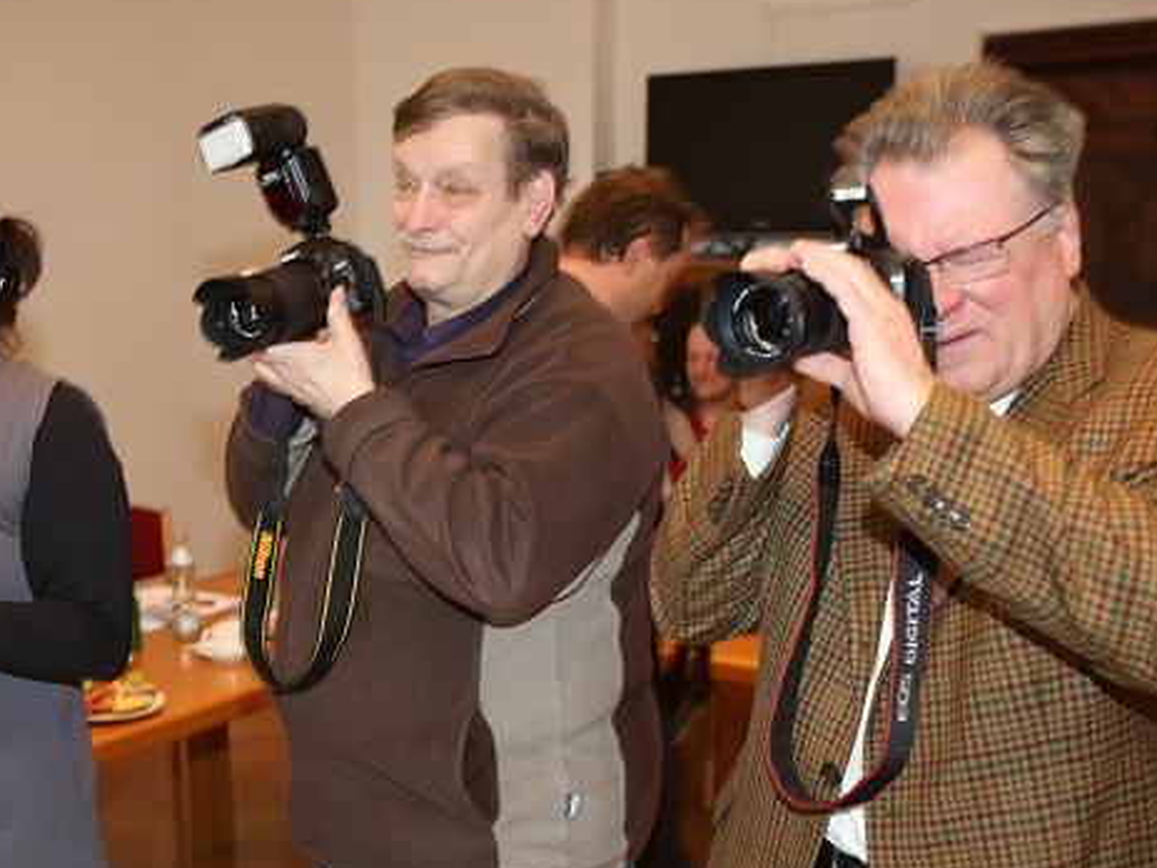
How far is the dslr camera at (295, 210) from where the picture was taken? Use a full sentence.
=> In this image, the depth of the dslr camera at (295, 210) is roughly 2.53m.
Please report the distance between the lens and the lanyard at (901, 669). Use a full sentence.
=> The lanyard at (901, 669) sits 2.18m from the camera.
please estimate depth for the point at (467, 732)
Use a full sentence.
=> The point at (467, 732) sits 2.38m from the camera.
Estimate the distance that separates the point at (873, 362) and the dslr camera at (295, 210). Use a full sentence.
=> A straight line from the point at (873, 362) to the dslr camera at (295, 210) would be 0.80m long.
Along the viewing direction, how far away is the point at (859, 714)? Use a full sentence.
=> The point at (859, 714) has a depth from the camera of 2.23m.
How far is the point at (859, 714) away from the lanyard at (901, 669)? Tell me briefly.
=> Straight-line distance, the point at (859, 714) to the lanyard at (901, 669): 0.08m.
Depth to the point at (873, 362), please. Use a full sentence.
=> In this image, the depth of the point at (873, 362) is roughly 2.03m.
need distance the point at (1036, 135) to the point at (467, 732)
Use a full sentence.
=> Taking depth into account, the point at (1036, 135) and the point at (467, 732) are 0.88m apart.
